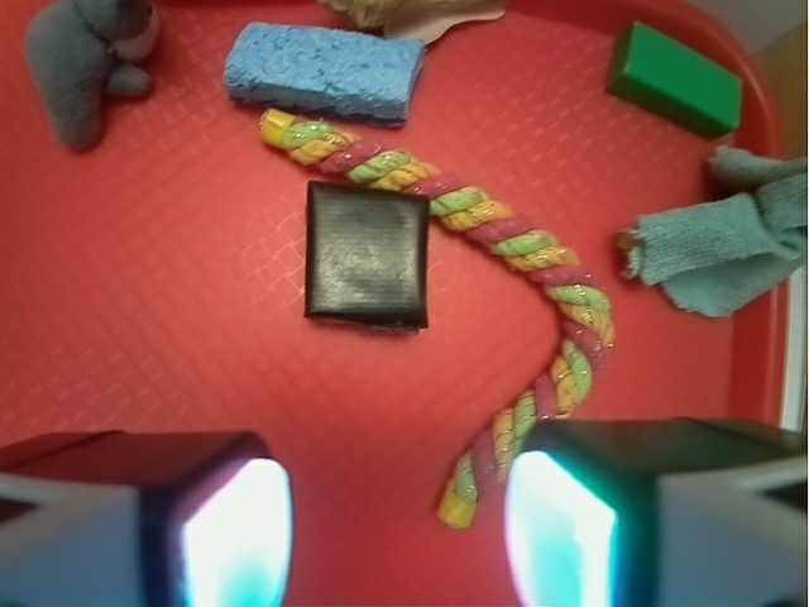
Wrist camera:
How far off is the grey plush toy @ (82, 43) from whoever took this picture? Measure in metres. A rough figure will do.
~0.13 m

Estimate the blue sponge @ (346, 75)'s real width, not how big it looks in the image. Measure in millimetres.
~30 mm

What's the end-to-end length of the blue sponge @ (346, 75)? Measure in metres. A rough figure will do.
~0.07 m

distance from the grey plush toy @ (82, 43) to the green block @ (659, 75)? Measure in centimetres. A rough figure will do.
~23 cm

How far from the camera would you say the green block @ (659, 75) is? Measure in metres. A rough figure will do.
~0.17 m

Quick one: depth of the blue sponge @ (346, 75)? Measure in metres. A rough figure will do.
~0.15 m

